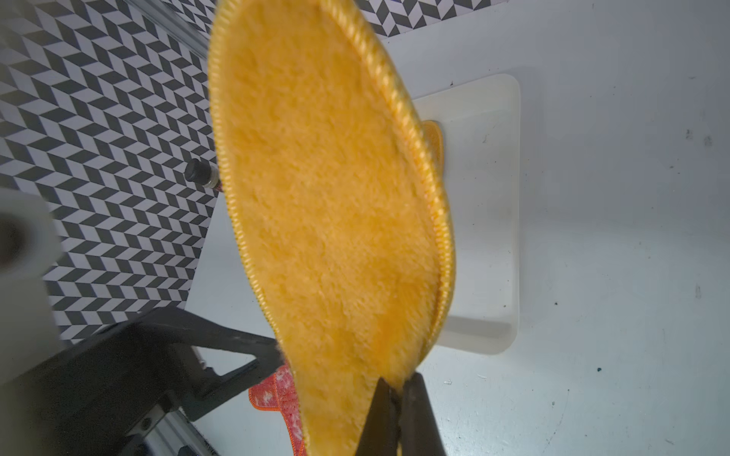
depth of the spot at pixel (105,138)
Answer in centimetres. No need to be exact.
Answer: 48
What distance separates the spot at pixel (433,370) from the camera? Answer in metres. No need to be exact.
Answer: 0.28
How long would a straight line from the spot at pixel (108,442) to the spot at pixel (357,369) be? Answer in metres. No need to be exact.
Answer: 0.15
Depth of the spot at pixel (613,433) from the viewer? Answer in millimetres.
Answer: 206
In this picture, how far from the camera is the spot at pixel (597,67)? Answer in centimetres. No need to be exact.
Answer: 27
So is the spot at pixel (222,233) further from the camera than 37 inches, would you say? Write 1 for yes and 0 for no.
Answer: 0
